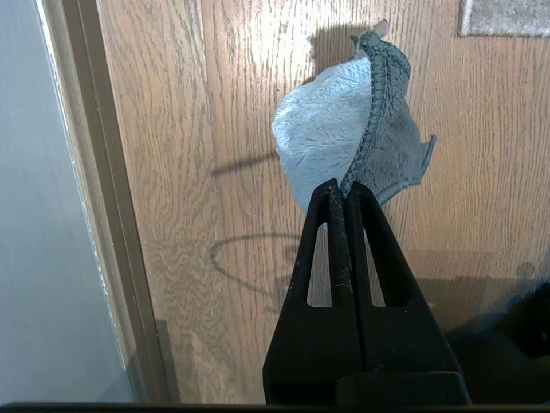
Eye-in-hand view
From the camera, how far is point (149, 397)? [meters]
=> 0.602 m
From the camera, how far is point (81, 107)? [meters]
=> 0.417 m
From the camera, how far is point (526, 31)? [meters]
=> 0.381 m
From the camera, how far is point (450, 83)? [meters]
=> 0.419 m
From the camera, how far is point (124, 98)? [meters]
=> 0.469 m
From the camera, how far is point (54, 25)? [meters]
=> 0.381 m
